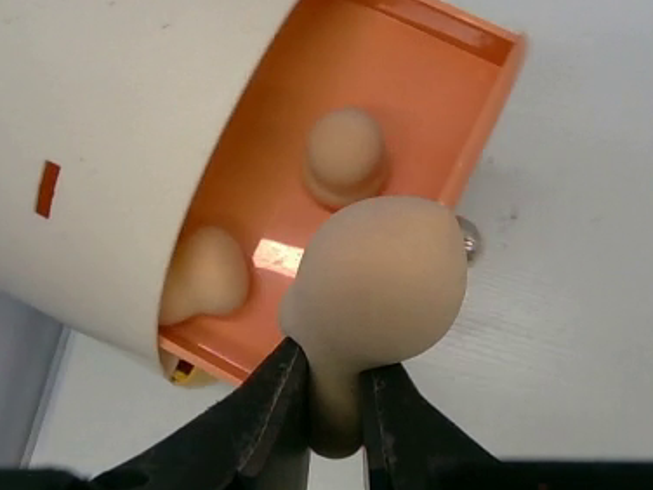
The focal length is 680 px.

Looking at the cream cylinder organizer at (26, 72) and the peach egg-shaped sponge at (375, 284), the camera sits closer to the peach egg-shaped sponge.
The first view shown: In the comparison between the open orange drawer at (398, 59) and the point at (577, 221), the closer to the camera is the open orange drawer at (398, 59).
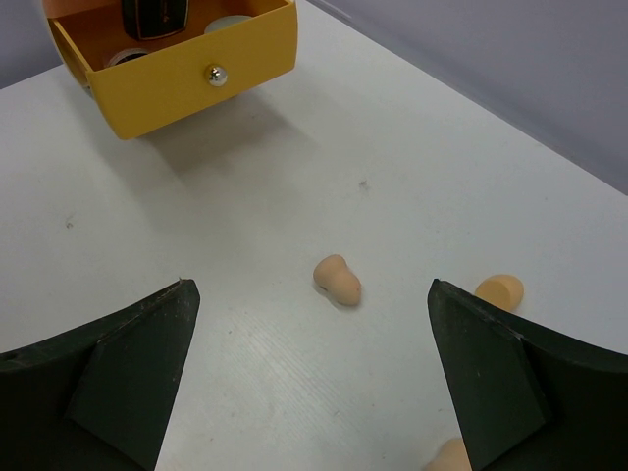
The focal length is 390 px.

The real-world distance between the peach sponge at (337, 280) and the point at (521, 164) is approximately 33.6 cm.
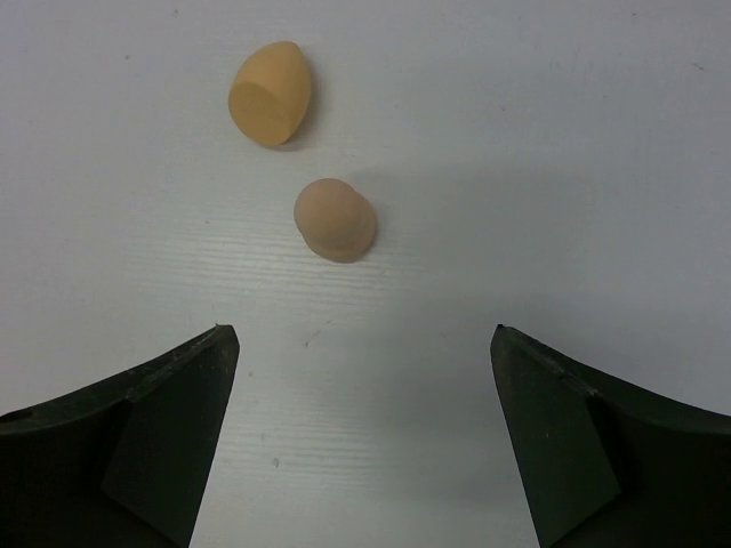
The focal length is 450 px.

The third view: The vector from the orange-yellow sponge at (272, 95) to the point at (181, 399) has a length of 16.5 cm.
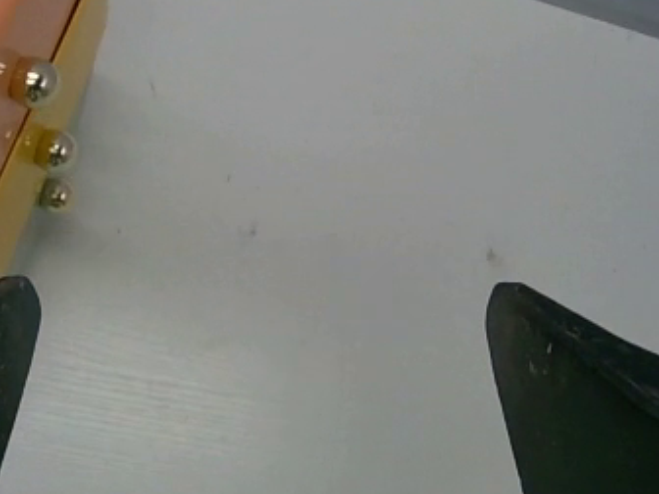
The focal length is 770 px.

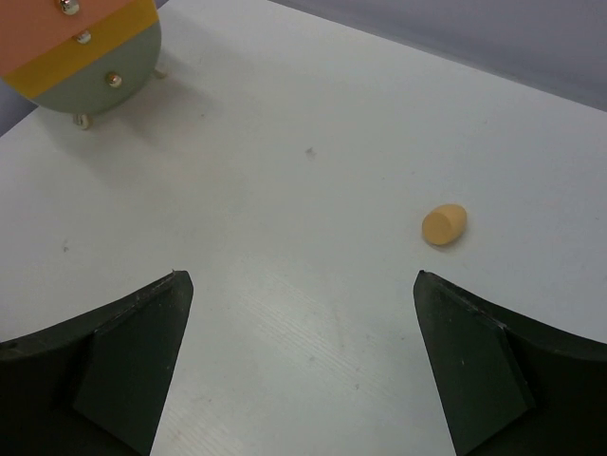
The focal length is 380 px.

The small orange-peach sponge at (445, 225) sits 40.5 cm from the camera.
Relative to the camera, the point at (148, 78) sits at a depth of 60.9 cm.
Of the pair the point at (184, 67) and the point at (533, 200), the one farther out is the point at (184, 67).
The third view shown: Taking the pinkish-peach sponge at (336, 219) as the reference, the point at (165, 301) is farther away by 5.1 cm.
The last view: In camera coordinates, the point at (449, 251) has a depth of 42.4 cm.
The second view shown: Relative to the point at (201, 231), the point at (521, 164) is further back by 8.6 cm.
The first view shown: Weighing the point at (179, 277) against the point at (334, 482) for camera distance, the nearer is the point at (179, 277).
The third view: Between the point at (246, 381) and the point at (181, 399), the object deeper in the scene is the point at (246, 381).
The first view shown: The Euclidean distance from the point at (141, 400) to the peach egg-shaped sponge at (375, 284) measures 41.7 cm.
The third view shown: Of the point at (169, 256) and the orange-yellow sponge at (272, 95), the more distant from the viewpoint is the point at (169, 256).
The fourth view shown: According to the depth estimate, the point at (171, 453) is 49.7 cm from the camera.
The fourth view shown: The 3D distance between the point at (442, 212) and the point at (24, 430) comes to 33.8 cm.
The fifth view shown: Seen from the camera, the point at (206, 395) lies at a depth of 38.6 cm.
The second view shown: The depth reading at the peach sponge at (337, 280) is 39.1 cm.
